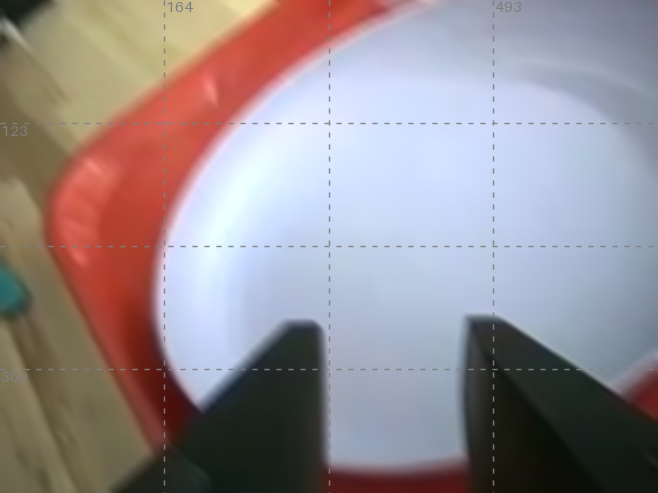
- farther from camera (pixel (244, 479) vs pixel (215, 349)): Pixel (215, 349).
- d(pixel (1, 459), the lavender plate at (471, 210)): 9.5 inches.
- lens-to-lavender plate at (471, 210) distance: 15.7 inches.
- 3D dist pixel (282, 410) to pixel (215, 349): 12.2 inches.
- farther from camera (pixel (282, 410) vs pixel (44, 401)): Pixel (44, 401).
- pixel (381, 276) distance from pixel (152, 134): 8.2 inches.
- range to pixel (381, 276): 15.5 inches.
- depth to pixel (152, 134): 21.3 inches.
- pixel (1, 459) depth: 16.8 inches.
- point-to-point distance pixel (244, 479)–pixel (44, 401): 15.8 inches.
